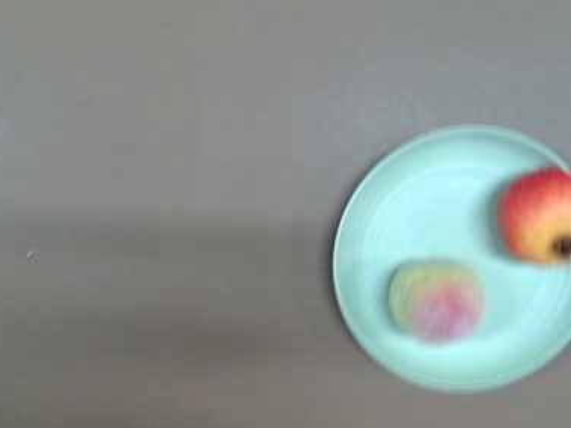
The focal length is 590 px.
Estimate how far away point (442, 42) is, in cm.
48.6
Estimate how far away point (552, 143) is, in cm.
49.3
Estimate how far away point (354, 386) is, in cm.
54.8
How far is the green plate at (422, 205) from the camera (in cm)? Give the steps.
Physical size: about 22.7 cm
Edges: (410, 142), (518, 378)
Size in pixels = sqrt((518 - 410)^2 + (378 - 142)^2) = 260 px
Distance = focal length * physical size / size in pixels = 590 * 22.7 / 260 = 51.5 cm
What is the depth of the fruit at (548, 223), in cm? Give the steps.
Physical size: about 7.5 cm
Edges: (548, 166), (548, 262)
Size in pixels = 262 - 166 = 96 px
Distance = focal length * physical size / size in pixels = 590 * 7.5 / 96 = 46.1 cm
